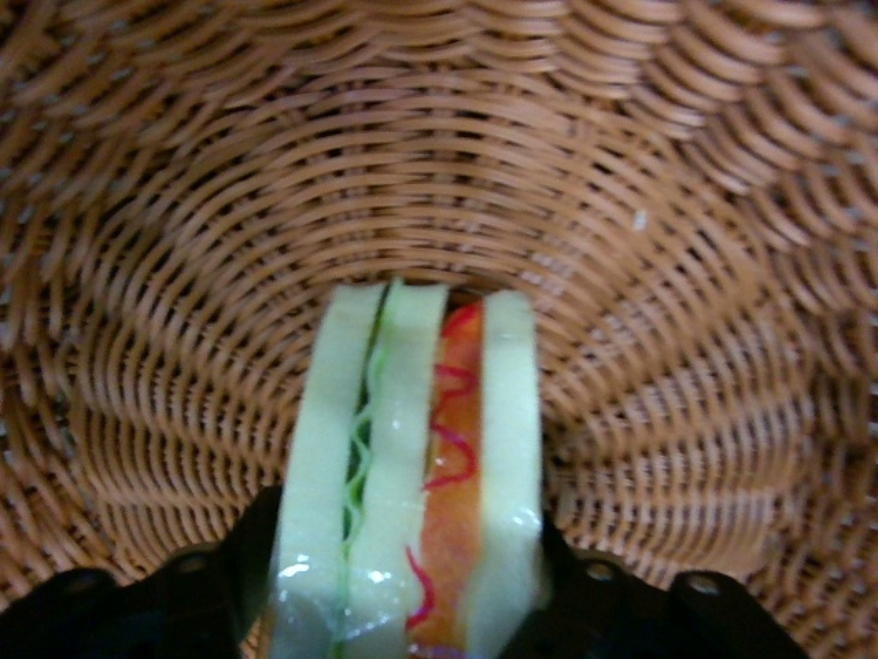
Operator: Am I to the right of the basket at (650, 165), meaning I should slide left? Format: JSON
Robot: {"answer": false}
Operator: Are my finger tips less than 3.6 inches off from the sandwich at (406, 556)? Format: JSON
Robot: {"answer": true}
